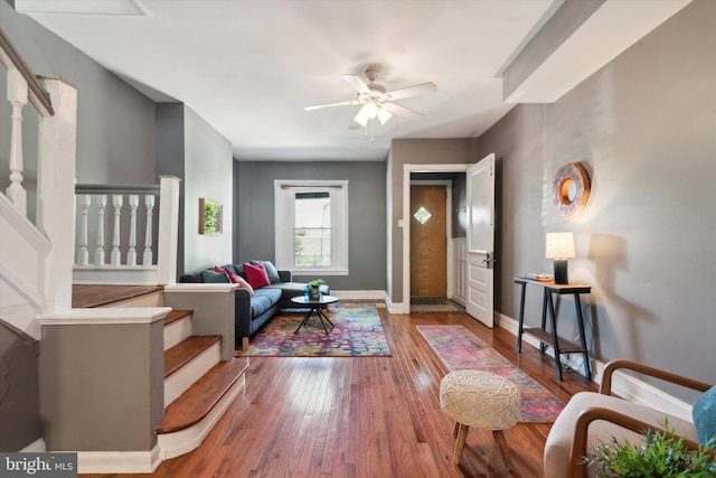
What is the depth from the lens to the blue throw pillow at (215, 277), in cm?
367.6
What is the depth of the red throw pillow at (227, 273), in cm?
398.0
